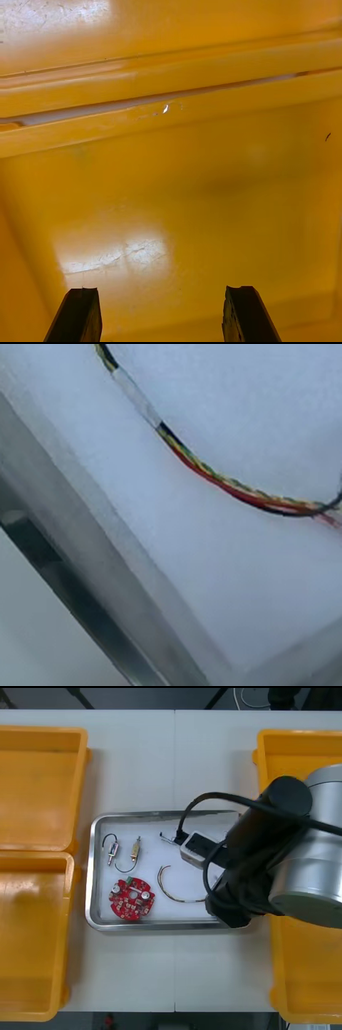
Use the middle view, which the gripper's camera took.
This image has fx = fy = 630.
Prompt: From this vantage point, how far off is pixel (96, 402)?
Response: 21.8 centimetres

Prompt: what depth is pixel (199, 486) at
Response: 22.5 centimetres

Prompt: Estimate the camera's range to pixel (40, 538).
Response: 21.0 centimetres

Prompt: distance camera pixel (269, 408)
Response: 21.3 centimetres

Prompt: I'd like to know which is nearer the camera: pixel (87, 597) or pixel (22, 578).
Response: pixel (87, 597)

